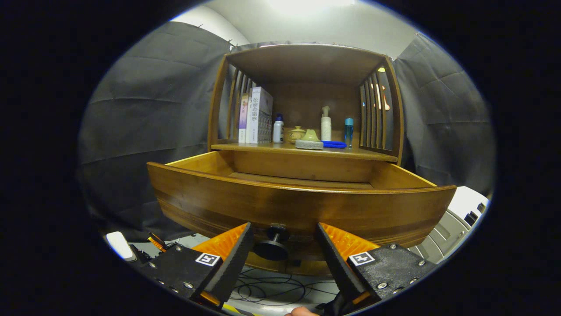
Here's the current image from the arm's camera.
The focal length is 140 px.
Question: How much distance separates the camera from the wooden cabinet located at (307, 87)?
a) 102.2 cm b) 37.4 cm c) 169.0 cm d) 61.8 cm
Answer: d

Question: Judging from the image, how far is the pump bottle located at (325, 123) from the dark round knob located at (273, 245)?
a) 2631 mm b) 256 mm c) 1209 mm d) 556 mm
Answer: d

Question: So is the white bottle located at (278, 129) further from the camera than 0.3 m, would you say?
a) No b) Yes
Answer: b

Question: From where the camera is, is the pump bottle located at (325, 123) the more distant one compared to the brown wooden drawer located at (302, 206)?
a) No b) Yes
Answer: b

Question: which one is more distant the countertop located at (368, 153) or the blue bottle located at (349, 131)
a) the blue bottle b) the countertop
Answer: a

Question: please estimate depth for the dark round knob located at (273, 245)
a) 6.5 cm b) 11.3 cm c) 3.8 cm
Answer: b

